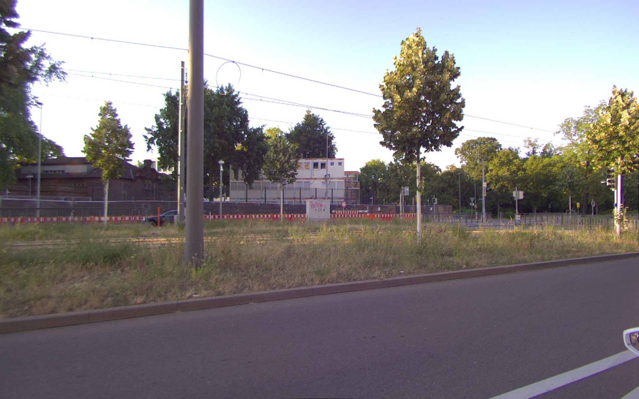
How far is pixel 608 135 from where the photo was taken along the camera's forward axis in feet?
45.4

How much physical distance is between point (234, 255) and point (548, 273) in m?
6.70

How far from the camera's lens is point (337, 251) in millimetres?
8348

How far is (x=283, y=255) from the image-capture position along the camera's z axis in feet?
25.3

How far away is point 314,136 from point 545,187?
1807 inches

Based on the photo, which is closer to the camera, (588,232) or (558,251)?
(558,251)

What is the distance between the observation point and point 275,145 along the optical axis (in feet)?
73.2

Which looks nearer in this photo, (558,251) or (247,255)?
(247,255)

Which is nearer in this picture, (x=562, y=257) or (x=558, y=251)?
(x=562, y=257)

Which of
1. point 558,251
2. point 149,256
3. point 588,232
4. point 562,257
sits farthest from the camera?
point 588,232

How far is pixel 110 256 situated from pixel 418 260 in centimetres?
674

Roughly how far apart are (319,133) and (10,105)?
41.0 m

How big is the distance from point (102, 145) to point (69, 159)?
53536 mm

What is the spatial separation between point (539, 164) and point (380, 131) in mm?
70558

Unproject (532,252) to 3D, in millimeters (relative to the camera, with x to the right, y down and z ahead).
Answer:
(5559, 1278, 8637)

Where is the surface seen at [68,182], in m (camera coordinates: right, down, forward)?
(-38.61, -2.84, 49.95)

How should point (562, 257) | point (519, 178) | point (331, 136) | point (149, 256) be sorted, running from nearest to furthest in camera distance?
point (149, 256), point (562, 257), point (331, 136), point (519, 178)

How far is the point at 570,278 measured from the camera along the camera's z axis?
20.7ft

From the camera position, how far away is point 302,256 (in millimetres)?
7838

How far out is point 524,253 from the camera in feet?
28.0

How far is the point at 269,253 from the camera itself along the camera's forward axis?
23.6ft

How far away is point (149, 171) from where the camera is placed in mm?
59347

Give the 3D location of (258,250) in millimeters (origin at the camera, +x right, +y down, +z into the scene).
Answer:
(-1416, 1050, 7318)
